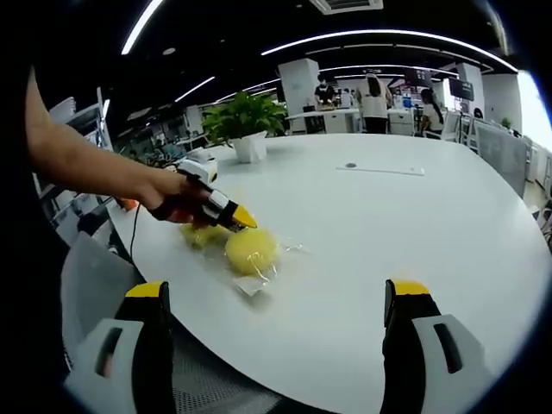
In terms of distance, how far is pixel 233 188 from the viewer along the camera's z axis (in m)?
0.593

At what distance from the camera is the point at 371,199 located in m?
0.373

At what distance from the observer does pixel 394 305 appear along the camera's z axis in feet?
0.208

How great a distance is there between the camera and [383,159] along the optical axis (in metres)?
0.563

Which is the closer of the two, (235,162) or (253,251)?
(253,251)

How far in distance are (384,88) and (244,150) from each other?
2.343m

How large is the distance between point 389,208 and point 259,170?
1.611ft

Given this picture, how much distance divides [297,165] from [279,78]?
608.2cm

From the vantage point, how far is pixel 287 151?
33.57 inches

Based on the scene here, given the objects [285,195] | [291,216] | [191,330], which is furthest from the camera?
[285,195]

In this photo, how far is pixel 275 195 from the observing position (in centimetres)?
48.7

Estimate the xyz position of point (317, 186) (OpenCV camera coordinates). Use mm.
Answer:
(109, -46, 478)

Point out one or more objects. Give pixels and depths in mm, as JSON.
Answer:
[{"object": "white worktop", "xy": [414, 224], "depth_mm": 271}, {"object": "potted plant", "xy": [247, 122], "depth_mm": 694}, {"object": "flat strip", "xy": [379, 170], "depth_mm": 490}, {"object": "round block", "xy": [249, 251], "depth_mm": 262}]

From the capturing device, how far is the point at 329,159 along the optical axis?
64.3 cm

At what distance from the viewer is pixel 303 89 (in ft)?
16.017

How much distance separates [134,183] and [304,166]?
1.736 ft

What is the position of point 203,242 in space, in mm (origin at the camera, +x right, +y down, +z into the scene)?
(-155, 82, 356)

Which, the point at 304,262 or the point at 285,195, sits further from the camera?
the point at 285,195
